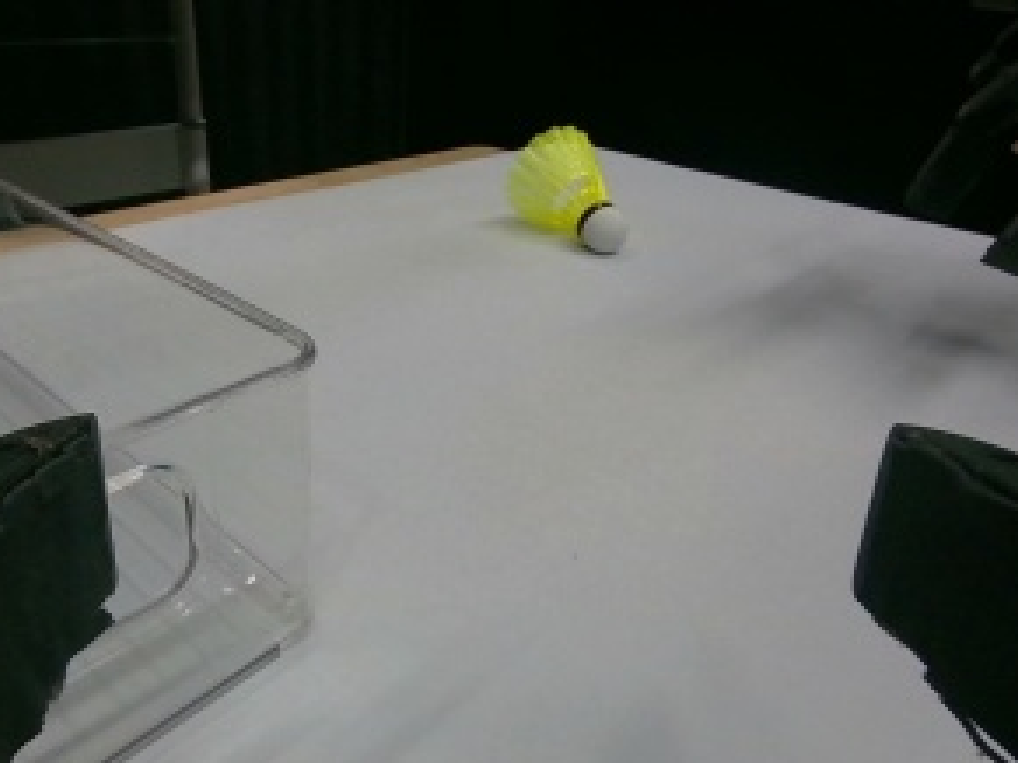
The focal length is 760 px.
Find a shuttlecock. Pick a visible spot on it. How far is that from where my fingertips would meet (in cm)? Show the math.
Where the fingertips would meet: pixel (481, 463), depth ≈ 11.2 cm
Shuttlecock: pixel (554, 183), depth ≈ 45.9 cm
Forward = object depth - fingertip depth = 45.9 - 11.2 = 34.7 cm
Right of the fingertips ≈ 7.7 cm
Down from the fingertips ≈ -14.9 cm
Distance = √(forward² + right² + down²) = √(34.7² + 7.7² + (-14.9)²) = 38.5 cm
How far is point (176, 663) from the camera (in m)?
0.17
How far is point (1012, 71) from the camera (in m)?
0.34
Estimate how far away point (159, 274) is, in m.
0.19
